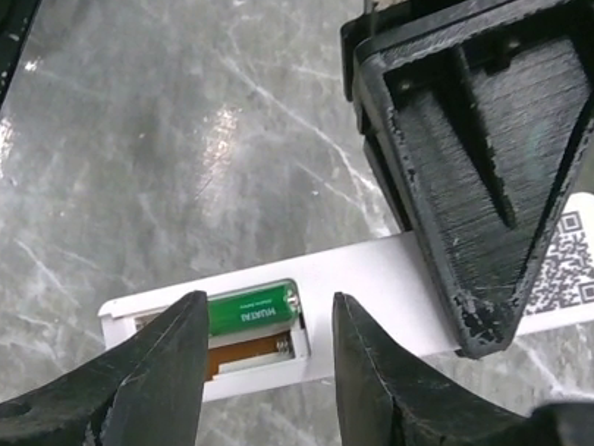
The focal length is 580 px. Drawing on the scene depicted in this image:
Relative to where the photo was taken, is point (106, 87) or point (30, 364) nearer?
point (30, 364)

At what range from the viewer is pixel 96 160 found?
13.81 inches

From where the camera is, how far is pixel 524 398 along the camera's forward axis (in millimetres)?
441

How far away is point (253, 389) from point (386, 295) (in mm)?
46

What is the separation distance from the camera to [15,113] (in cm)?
33.8

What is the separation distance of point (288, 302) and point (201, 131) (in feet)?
0.79

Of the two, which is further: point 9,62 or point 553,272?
point 9,62

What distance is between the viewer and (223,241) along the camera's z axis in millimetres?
372

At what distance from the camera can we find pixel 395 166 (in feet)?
0.51

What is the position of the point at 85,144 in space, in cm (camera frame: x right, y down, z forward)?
(-12.9, -4.8, 35.0)

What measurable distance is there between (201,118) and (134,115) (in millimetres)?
44

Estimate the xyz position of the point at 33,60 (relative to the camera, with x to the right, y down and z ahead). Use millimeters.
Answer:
(-160, -98, 348)

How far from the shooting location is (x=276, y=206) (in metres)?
0.39

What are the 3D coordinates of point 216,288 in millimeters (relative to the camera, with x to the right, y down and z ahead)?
(-24, 19, 168)

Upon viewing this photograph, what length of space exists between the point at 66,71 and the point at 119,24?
4.8 cm

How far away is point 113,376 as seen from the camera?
3.55 inches

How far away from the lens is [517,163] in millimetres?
154

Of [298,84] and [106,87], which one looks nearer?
[106,87]

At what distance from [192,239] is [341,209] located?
4.32 inches

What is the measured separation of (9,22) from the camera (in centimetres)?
34.5

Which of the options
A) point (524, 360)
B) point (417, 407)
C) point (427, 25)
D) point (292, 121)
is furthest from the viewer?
point (524, 360)

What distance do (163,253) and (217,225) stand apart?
0.04 m

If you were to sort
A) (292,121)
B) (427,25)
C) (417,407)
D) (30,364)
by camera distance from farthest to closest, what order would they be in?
(292,121)
(30,364)
(427,25)
(417,407)
